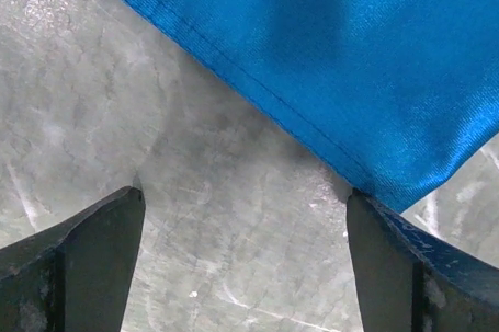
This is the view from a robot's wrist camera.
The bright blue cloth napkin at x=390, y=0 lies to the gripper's right.
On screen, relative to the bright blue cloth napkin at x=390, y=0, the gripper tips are lower.
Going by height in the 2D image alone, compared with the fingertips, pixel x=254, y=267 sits lower.
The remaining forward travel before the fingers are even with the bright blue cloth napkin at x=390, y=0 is 24 millimeters.
